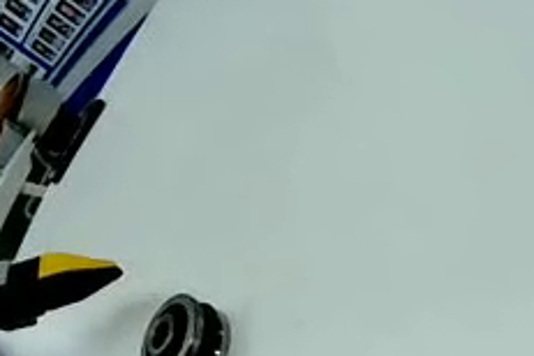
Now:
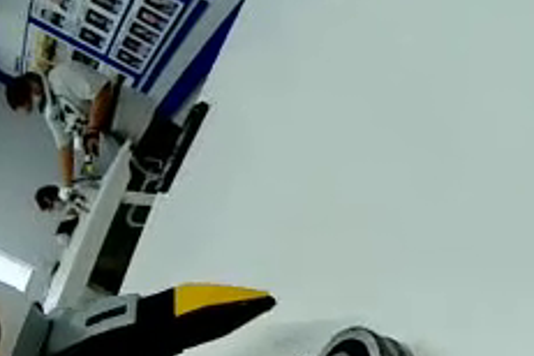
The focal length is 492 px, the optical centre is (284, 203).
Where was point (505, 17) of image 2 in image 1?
[353, 37]
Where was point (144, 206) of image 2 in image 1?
[39, 197]
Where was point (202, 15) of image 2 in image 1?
[119, 13]
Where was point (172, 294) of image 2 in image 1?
[38, 261]
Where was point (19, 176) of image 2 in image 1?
out of view
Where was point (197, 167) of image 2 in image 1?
[88, 158]
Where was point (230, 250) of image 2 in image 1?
[102, 235]
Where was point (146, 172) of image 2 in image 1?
[47, 165]
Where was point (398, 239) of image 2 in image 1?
[232, 224]
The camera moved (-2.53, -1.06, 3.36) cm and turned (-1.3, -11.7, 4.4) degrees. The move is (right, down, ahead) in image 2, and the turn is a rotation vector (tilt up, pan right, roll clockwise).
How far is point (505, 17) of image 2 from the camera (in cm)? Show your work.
Same point in image 1: (353, 37)
Lens distortion: too large to triangulate
Estimated depth: about 21.0 cm
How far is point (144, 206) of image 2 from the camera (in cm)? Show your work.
Same point in image 1: (39, 197)
Lens distortion: too large to triangulate
Estimated depth: about 216.6 cm
